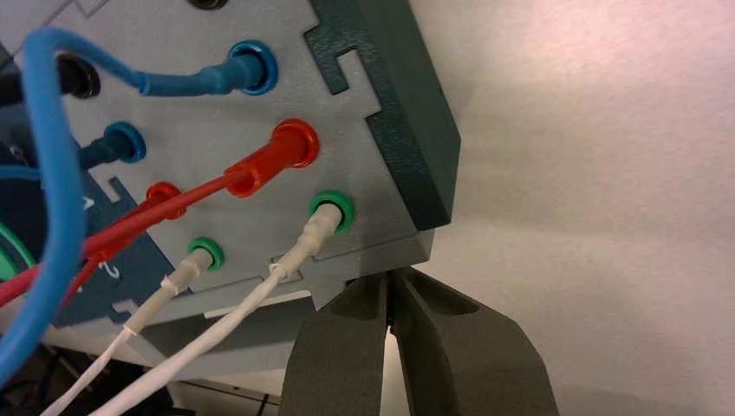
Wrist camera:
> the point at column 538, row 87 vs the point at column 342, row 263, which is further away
The point at column 538, row 87
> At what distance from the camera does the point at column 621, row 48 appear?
About 14.6 centimetres
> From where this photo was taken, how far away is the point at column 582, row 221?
About 18.1 centimetres
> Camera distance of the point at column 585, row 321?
About 20.7 centimetres
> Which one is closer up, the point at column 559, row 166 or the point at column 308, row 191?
The point at column 308, row 191
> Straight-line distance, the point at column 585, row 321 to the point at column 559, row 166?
About 9.6 centimetres
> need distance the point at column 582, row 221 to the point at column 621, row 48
About 7.9 centimetres
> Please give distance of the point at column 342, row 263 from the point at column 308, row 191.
About 2.6 centimetres
